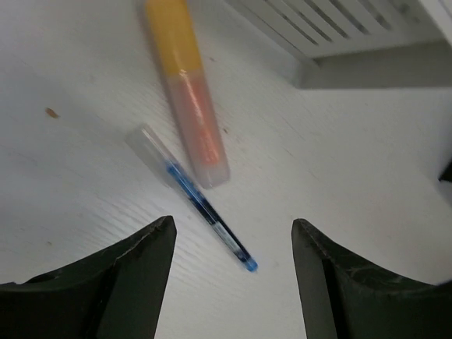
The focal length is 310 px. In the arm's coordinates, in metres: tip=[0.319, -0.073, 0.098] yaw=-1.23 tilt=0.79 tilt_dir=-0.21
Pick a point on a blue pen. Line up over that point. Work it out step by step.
Blue pen: at (144, 142)
Where the gripper would land: (187, 192)
Gap right in the picture ≈ -0.026 m
Gap up in the picture ≈ 0.035 m
Picture right, in the arm's axes = (cos(yaw), sin(yaw)) = (cos(-1.23), sin(-1.23)) = (0.334, -0.942)
Picture up, in the arm's axes = (-sin(yaw), cos(yaw)) = (0.942, 0.334)
Move = gap right × picture right + gap up × picture up = -0.026 × (0.334, -0.942) + 0.035 × (0.942, 0.334) = (0.024, 0.036) m
Goal = tip + move = (0.319, -0.073) + (0.024, 0.036) = (0.343, -0.037) m
Distance to move = √(0.024² + 0.036²) = 0.043 m
Lined up before moving (within 0.02 m)? 0.043 ≥ 0.02, so no
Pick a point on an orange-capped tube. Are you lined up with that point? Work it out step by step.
Orange-capped tube: at (170, 22)
Where the gripper would land: (187, 192)
Gap right in the picture ≈ -0.012 m
Gap up in the picture ≈ 0.102 m
Picture right, in the arm's axes = (cos(yaw), sin(yaw)) = (cos(-1.23), sin(-1.23)) = (0.334, -0.942)
Picture up, in the arm's axes = (-sin(yaw), cos(yaw)) = (0.942, 0.334)
Move = gap right × picture right + gap up × picture up = -0.012 × (0.334, -0.942) + 0.102 × (0.942, 0.334) = (0.092, 0.045) m
Goal = tip + move = (0.319, -0.073) + (0.092, 0.045) = (0.411, -0.028) m
Distance to move = √(0.092² + 0.045²) = 0.102 m
Lined up (within 0.02 m)? 0.102 ≥ 0.02, so no
